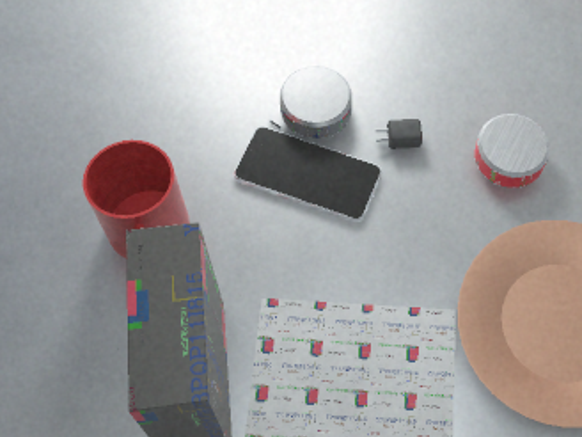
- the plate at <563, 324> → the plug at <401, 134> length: 285 mm
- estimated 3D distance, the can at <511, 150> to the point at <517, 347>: 228 mm
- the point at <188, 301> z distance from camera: 811 mm
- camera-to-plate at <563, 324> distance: 995 mm
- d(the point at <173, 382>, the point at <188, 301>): 69 mm
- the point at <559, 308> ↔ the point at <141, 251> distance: 459 mm
